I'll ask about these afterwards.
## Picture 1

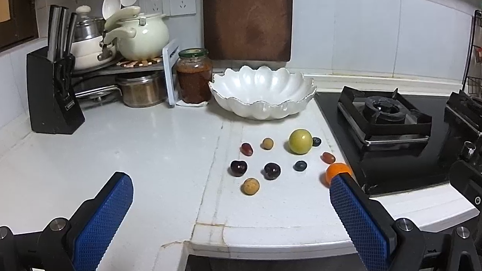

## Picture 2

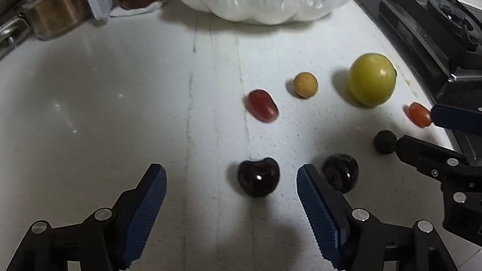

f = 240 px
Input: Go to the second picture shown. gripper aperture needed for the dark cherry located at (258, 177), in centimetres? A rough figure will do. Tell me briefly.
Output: I'd say 3 centimeters.
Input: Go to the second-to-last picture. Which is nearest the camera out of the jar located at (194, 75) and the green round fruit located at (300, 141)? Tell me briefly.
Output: It looks like the green round fruit is nearer.
